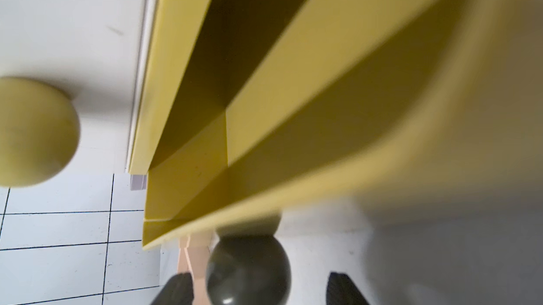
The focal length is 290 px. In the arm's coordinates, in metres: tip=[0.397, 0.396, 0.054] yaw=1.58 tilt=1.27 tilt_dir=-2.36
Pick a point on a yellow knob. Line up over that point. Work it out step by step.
Yellow knob: at (15, 119)
Where the gripper would land: (261, 289)
Offset right in the image ≈ 0.010 m (measured parallel to the ground, though from here the point appears left of the landing spot)
Offset up in the image ≈ 0.042 m
Image right, in the arm's axes = (cos(yaw), sin(yaw)) = (cos(1.58), sin(1.58)) = (-0.009, 1.000)
Image up, in the arm's axes = (-sin(yaw), cos(yaw)) = (-1.000, -0.009)
Move = offset right * image right + offset up * image up = 0.010 * (-0.009, 1.000) + 0.042 * (-1.000, -0.009) = (-0.042, 0.010) m
Target = tip + move = (0.397, 0.396) + (-0.042, 0.010) = (0.355, 0.406) m
Length of the move = sqrt((-0.042)^2 + 0.010^2) = 0.043 m
Lined up before the move (within 0.02 m)? 0.043 >= 0.02, so no
